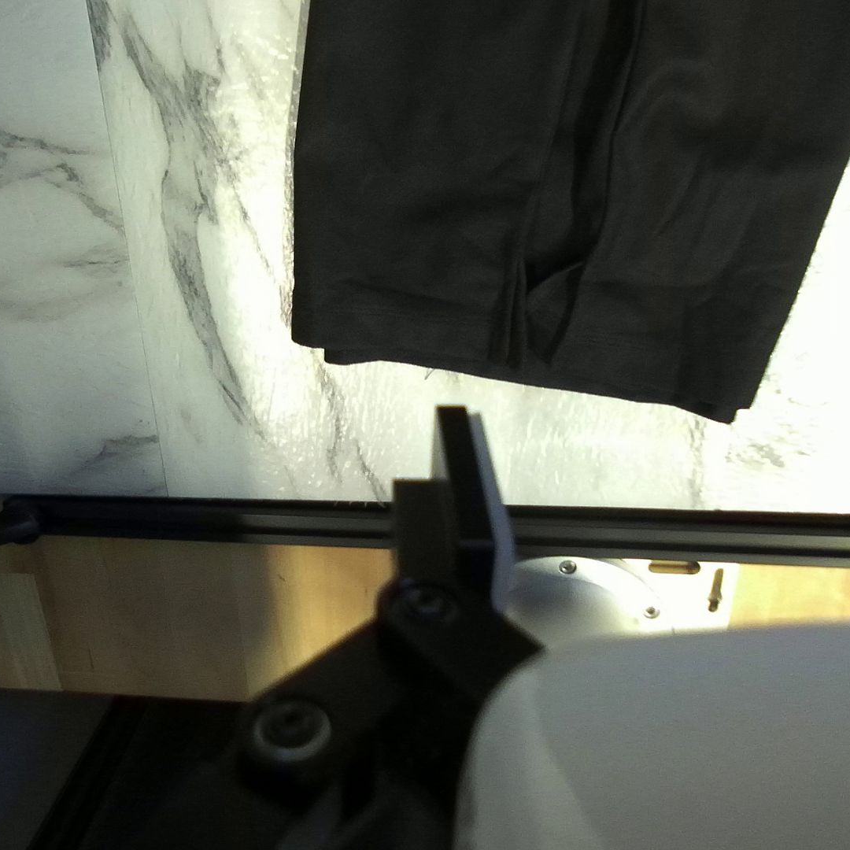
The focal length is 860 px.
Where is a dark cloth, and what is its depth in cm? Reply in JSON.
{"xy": [570, 154], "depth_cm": 38.6}
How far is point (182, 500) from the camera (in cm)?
50.3
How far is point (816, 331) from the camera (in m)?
0.415
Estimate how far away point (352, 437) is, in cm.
47.2
